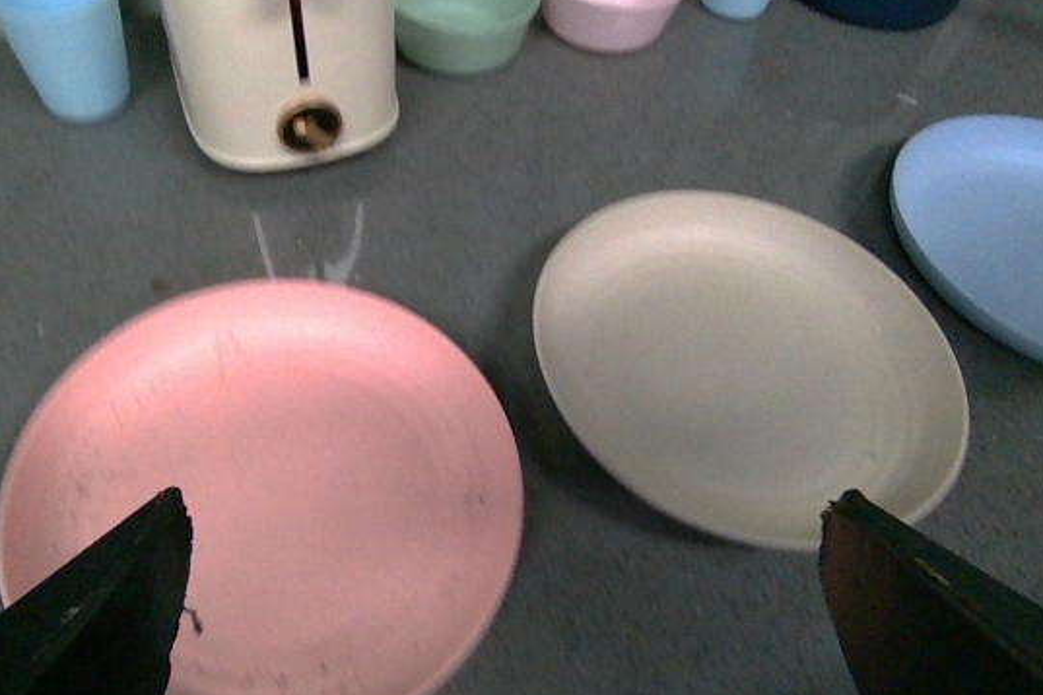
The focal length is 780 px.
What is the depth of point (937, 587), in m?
0.080
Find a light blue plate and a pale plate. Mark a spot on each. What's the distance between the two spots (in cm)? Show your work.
Light blue plate: at (974, 175), depth ≈ 52.3 cm
Pale plate: at (737, 360), depth ≈ 41.7 cm
Offset in the image plane ≈ 24.0 cm
Depth offset = 52.3 - 41.7 = 10.6 cm
Total distance = √(offset in the image plane² + depth offset²) = √(24.0² + 10.6²) = 26.2 cm
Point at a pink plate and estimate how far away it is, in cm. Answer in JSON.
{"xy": [336, 447], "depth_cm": 37.8}
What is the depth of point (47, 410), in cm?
35.3
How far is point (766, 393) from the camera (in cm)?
40.4
